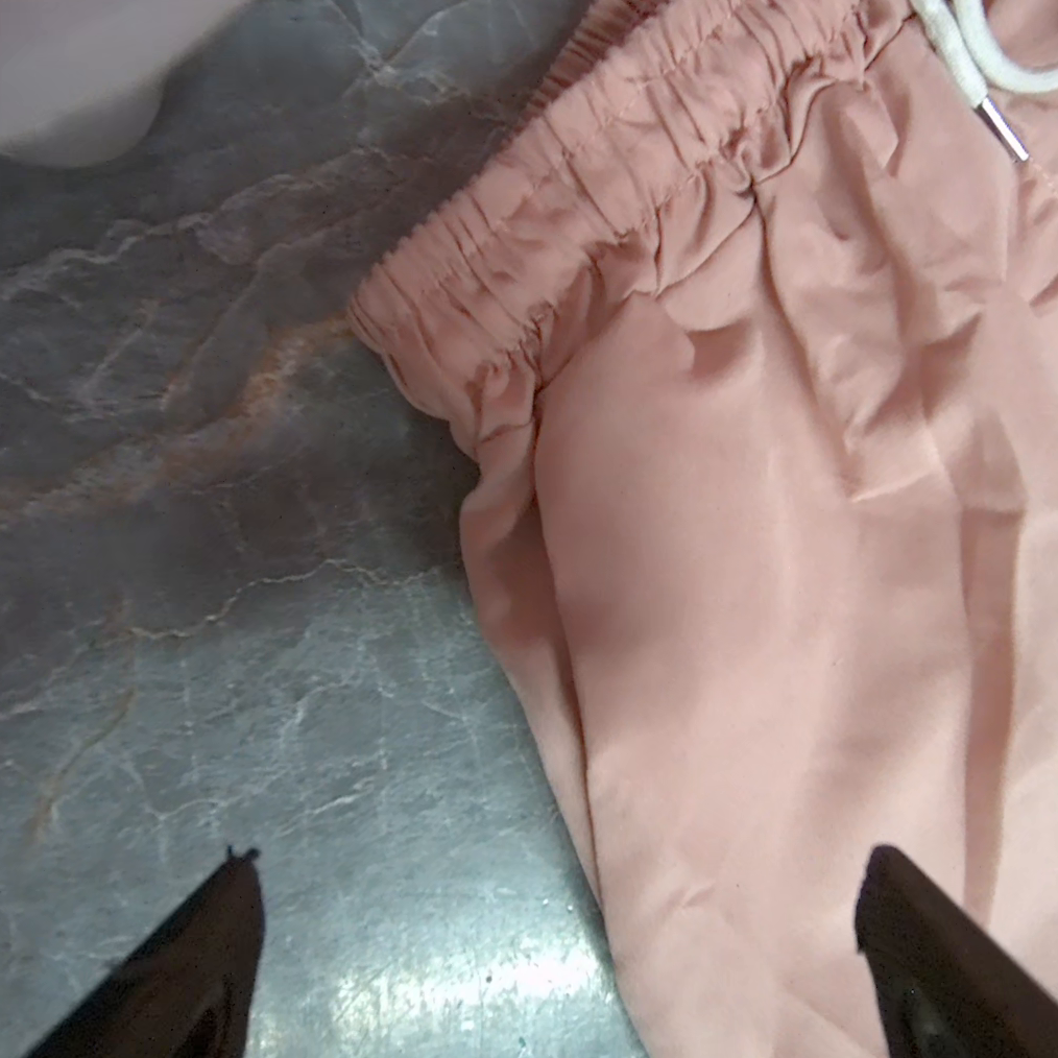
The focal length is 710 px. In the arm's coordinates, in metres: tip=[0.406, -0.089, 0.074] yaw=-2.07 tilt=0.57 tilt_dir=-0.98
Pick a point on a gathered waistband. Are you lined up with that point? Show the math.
Gathered waistband: pixel (651, 141)
Where the gripper would land: (471, 748)
Error right in the image ≈ 0.033 m
Error up in the image ≈ 0.121 m
Image right, in the arm's axes = (cos(yaw), sin(yaw)) = (cos(-2.07), sin(-2.07)) = (-0.479, -0.878)
Image up, in the arm's axes = (-sin(yaw), cos(yaw)) = (0.878, -0.479)
Move = error right × image right + error up × image up = 0.033 × (-0.479, -0.878) + 0.121 × (0.878, -0.479) = (0.090, -0.087) m
New position = tip + move = (0.406, -0.089) + (0.090, -0.087) = (0.496, -0.176) m
Length of the move = √(0.090² + (-0.087)²) = 0.125 m
Lined up (within 0.02 m)? 0.125 ≥ 0.02, so no
